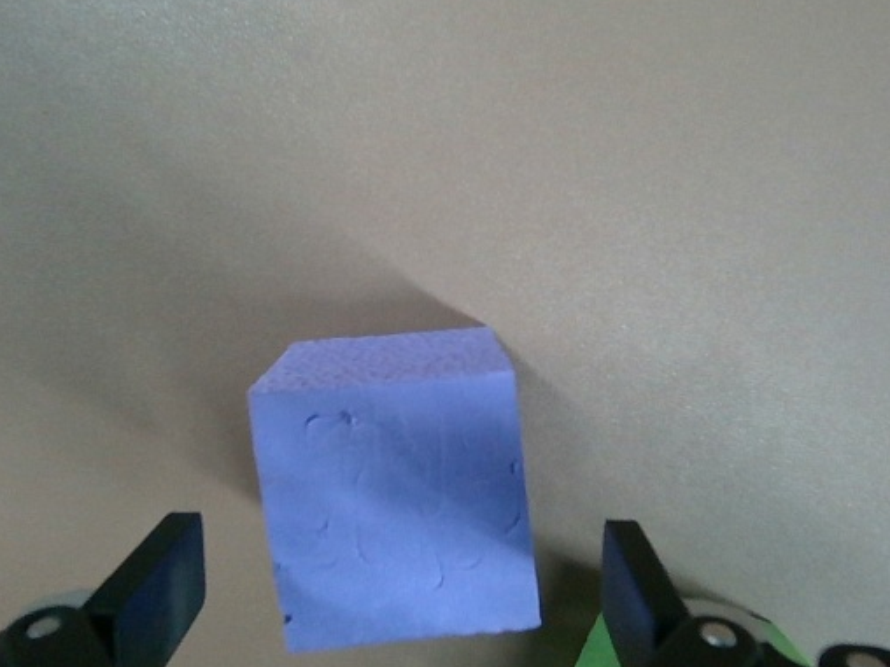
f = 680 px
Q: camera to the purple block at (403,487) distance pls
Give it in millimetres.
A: 146 mm or so.
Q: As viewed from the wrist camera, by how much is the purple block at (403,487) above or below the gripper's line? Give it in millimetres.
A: 23 mm up in the tool frame.
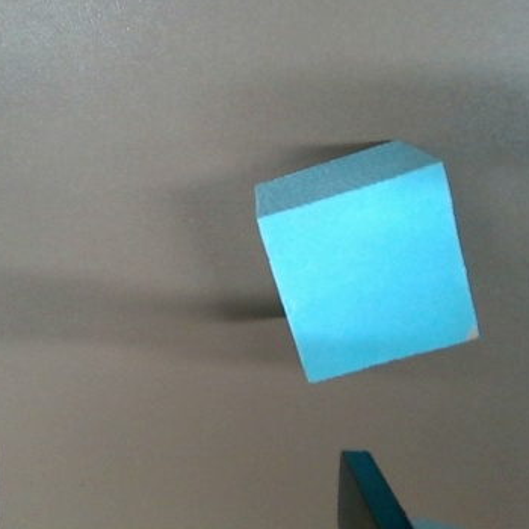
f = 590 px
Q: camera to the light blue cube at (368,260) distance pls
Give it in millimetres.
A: 185 mm or so.
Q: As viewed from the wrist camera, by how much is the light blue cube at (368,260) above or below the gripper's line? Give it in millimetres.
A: 59 mm up in the tool frame.
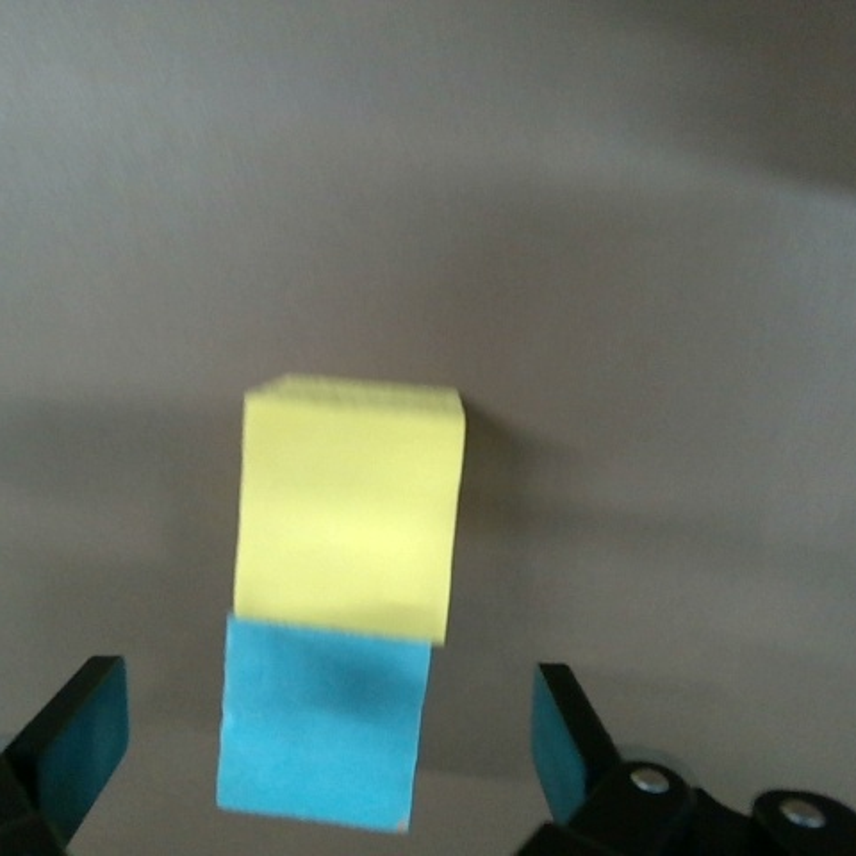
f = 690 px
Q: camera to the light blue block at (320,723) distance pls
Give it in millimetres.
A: 185 mm or so.
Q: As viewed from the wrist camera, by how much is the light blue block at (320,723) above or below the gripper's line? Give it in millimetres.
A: 17 mm down in the tool frame.
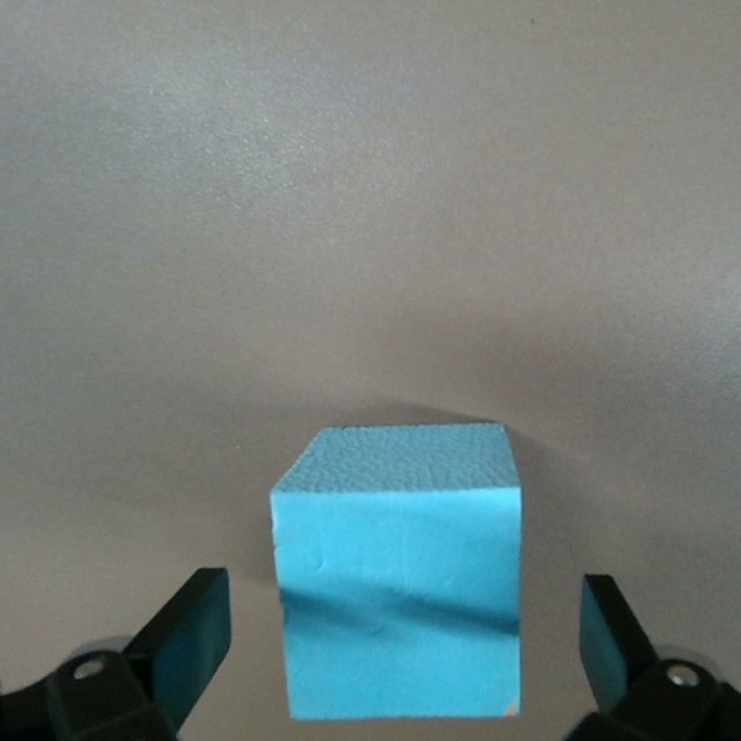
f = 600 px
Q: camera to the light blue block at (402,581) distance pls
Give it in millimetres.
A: 141 mm or so.
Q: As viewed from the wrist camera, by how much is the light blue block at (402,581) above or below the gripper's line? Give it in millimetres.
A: 16 mm up in the tool frame.
